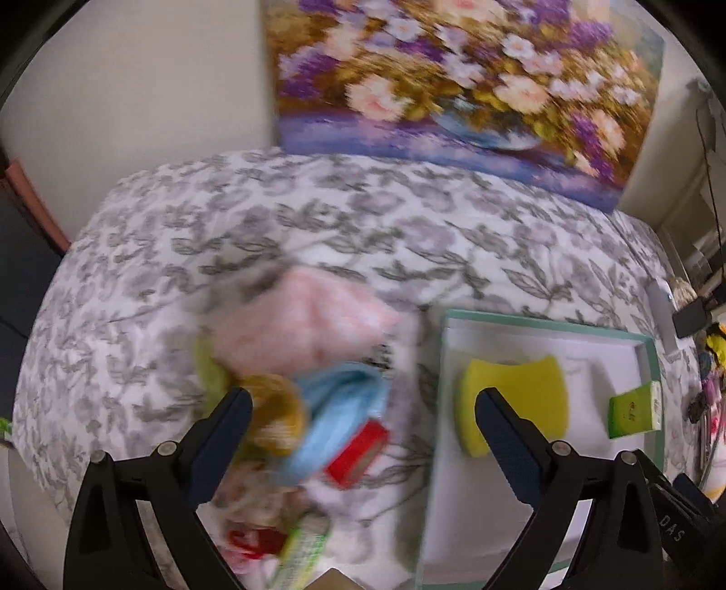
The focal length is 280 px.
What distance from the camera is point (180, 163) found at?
420mm

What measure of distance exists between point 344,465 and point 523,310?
0.224m

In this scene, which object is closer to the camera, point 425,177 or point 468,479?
point 468,479

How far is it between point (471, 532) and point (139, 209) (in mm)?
645

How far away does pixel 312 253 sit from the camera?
0.928 feet

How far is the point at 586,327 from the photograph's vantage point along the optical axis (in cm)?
20.9

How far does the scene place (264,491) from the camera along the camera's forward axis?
148mm

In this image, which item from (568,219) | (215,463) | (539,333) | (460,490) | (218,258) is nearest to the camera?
(215,463)

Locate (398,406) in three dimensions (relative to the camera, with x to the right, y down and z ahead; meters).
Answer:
(0.030, 0.077, 0.216)

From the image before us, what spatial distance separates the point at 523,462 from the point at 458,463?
0.144 metres

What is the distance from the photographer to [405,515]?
174 mm

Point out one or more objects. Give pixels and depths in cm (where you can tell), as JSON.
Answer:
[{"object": "red ring", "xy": [359, 454]}, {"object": "pink fluffy cloth", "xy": [300, 318], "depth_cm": 18.6}, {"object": "blue cloth", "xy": [336, 409], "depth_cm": 15.2}]

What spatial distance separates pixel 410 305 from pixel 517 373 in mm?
115

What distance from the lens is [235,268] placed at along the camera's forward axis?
0.285 m

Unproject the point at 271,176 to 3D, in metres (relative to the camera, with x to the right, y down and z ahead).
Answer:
(-0.133, -0.200, 0.361)

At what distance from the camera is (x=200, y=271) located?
0.939 feet

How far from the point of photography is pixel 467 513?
169mm

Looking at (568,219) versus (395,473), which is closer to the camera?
(395,473)
